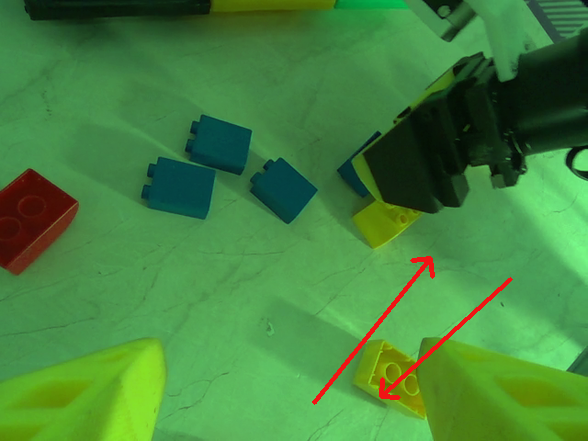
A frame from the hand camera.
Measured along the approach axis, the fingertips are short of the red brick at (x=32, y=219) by 4 inches.
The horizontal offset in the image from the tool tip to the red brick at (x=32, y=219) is 5 inches to the left.
